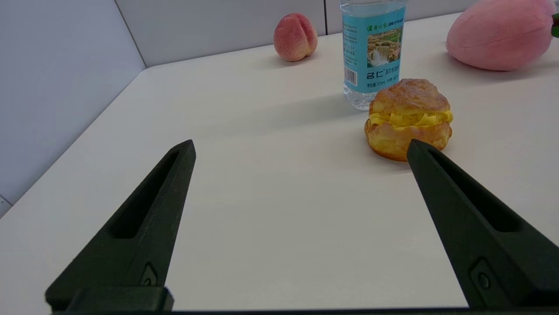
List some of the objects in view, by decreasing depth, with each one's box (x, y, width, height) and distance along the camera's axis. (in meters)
- peach: [273, 13, 45, 48]; 0.470 m
- pink plush toy: [446, 0, 110, 71]; 0.329 m
- clear plastic water bottle: [340, 0, 67, 111]; 0.285 m

